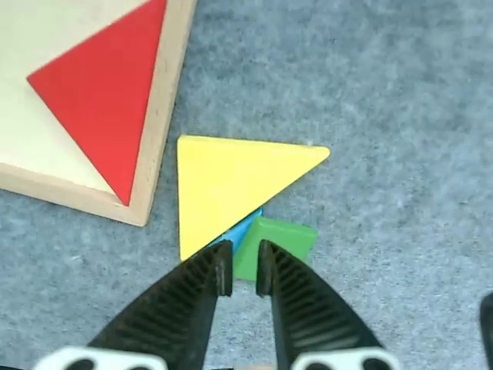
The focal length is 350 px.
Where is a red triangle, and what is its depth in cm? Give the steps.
Location: (95, 88)
Opposite edges: (28, 81), (146, 102)
Size in pixels = sqrt((146 - 28)^2 + (102 - 81)^2) = 120 px
Real size ≈ 4.7 cm
Distance = focal length * real size / size in pixels = 350 * 4.7 / 120 = 13.7 cm
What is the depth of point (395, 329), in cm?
20.9
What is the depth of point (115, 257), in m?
0.192
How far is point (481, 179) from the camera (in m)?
0.163
